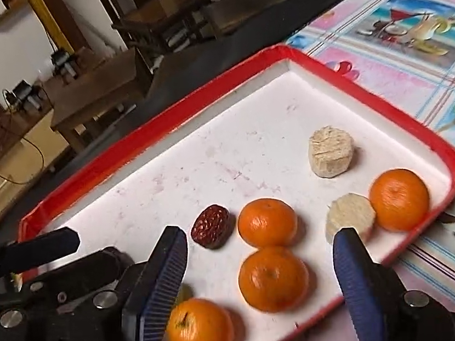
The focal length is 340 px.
From the lens, the dark fruit at (210, 229) is about 0.21 m away.
From the lens, the tangerine at (399, 197) is about 0.17 m away.
To grasp the dark fruit at (210, 229), the gripper must open about 0.02 m.
